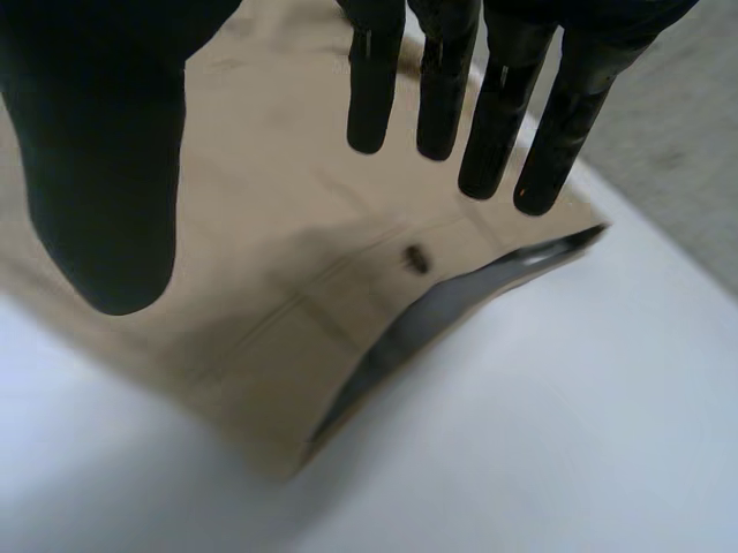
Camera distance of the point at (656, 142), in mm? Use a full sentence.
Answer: From where the picture was taken, the point at (656, 142) is about 575 mm away.
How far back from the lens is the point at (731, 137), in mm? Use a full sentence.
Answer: The camera is separated from the point at (731, 137) by 525 mm.
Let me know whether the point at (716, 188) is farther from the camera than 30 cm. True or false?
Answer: true
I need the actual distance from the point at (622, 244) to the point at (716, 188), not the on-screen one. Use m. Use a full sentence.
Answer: The estimated distance from the point at (716, 188) to the point at (622, 244) is 0.159 m.
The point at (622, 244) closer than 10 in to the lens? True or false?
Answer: false
